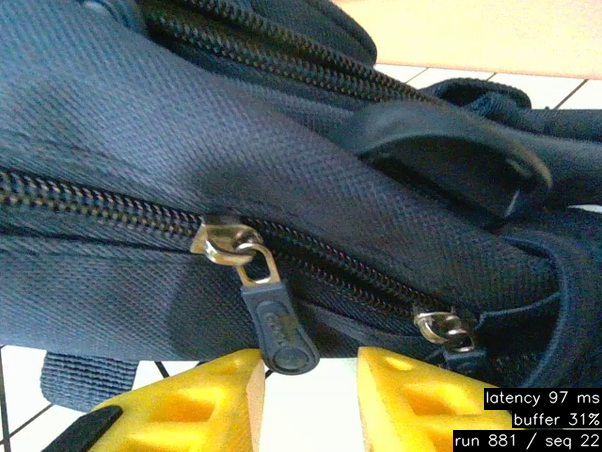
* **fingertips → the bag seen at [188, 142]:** 2.4 in
